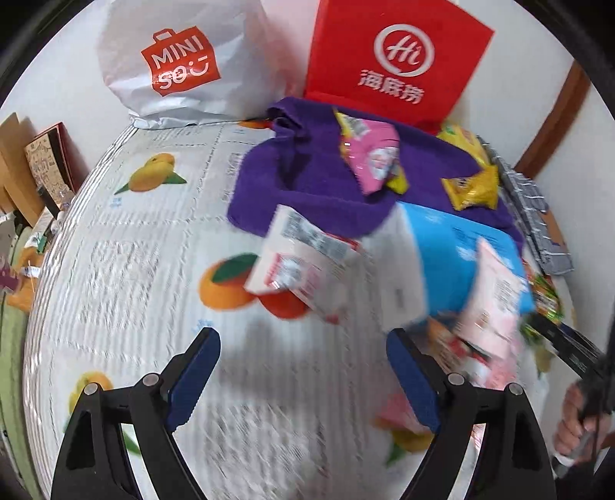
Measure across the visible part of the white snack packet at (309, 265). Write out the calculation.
True size ≈ 7.1 cm
Edges: (263, 246), (346, 281)
Size in the image = √((346 - 263)² + (281 - 246)²) = 90 px
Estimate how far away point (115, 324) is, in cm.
13.4
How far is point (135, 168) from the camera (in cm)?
20.9
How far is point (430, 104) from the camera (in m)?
0.258
